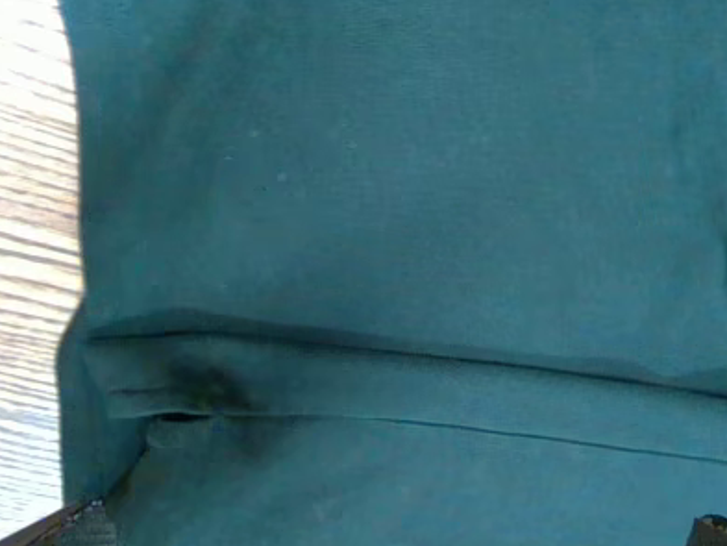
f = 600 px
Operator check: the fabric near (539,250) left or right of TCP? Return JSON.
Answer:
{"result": "right"}
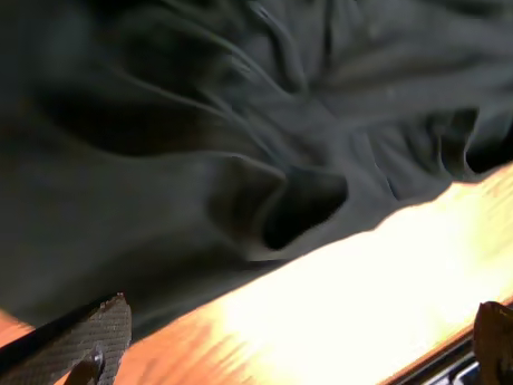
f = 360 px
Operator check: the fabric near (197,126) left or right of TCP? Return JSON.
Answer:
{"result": "left"}
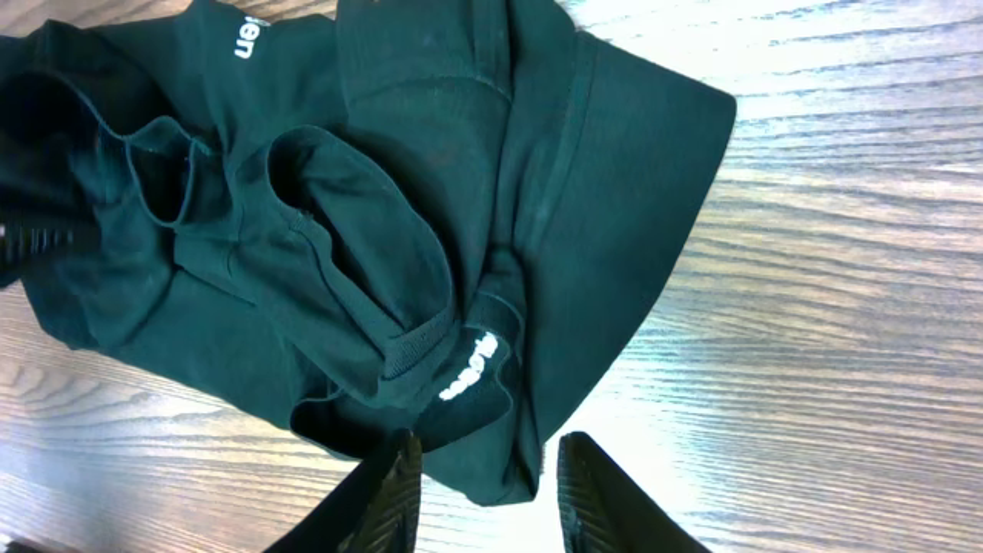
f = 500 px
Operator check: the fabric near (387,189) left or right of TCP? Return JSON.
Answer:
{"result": "left"}
